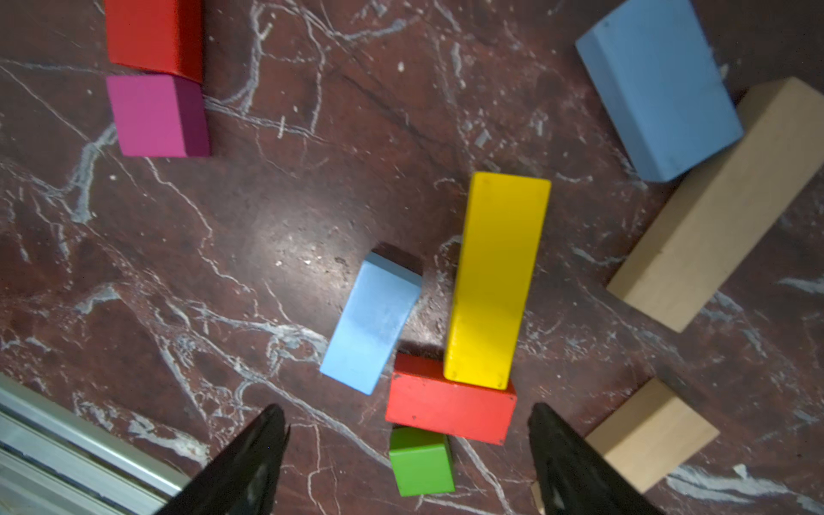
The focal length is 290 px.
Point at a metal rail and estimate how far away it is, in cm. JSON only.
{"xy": [67, 445], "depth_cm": 19.2}
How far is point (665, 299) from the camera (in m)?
0.12
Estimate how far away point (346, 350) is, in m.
0.14
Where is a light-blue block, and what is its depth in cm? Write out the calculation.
Position in the image: (370, 325)
Opposite edges: (343, 311), (398, 337)
Size in the image = √((398 − 343)² + (337 − 311)²) = 61 px
True size ≈ 2.8 cm
Distance = focal length × true size ÷ size in the image = 290 × 2.8 ÷ 61 = 13.3 cm
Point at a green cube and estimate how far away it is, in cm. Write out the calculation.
Position in the image: (421, 461)
Opposite edges: (391, 462), (452, 456)
Size in the image = √((452 − 391)² + (462 − 456)²) = 61 px
True size ≈ 3.2 cm
Distance = focal length × true size ÷ size in the image = 290 × 3.2 ÷ 61 = 15.2 cm
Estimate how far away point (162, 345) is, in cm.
16.6
